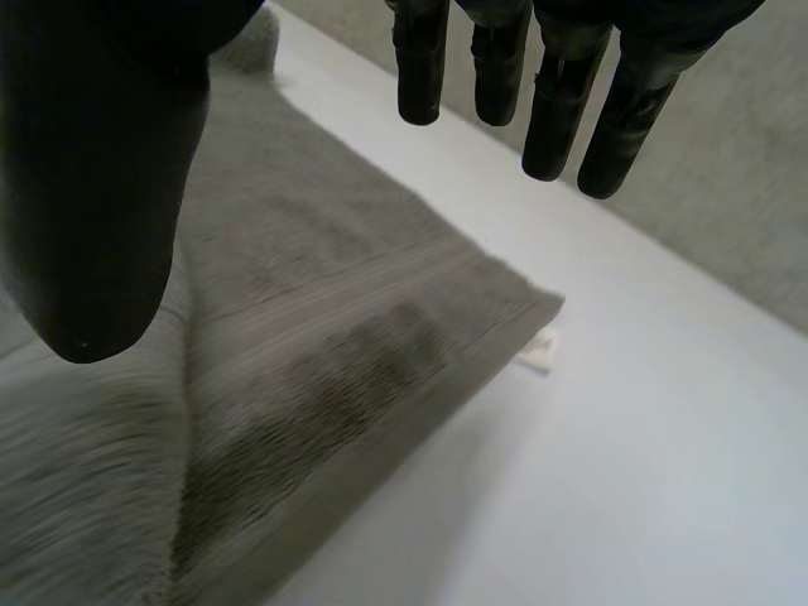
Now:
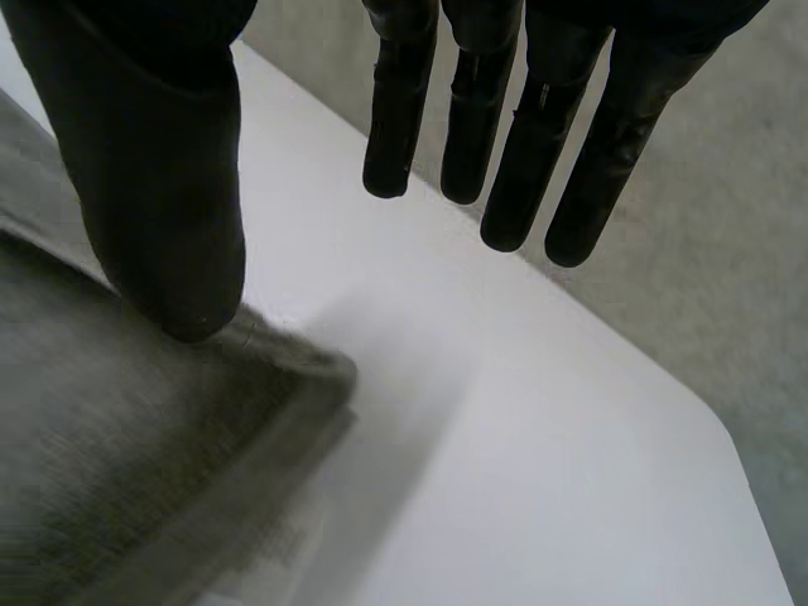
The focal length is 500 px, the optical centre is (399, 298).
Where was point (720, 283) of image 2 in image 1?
out of view
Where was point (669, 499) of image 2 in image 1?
out of view
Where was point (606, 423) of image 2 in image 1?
out of view
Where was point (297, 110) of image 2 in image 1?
[484, 152]
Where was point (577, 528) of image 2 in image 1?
out of view
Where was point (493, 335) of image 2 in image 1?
[695, 345]
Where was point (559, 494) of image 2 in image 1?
[787, 487]
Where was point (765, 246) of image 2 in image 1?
out of view
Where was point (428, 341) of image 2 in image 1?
[643, 350]
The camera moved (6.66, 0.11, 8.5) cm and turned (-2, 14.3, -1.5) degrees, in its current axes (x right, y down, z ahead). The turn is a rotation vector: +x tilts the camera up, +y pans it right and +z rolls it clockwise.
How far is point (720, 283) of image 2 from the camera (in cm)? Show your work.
In image 1: out of view, so can't triangulate
Depth by eye ≈ 52.5 cm
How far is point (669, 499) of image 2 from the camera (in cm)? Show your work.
In image 1: out of view, so can't triangulate
Depth by eye ≈ 35.9 cm
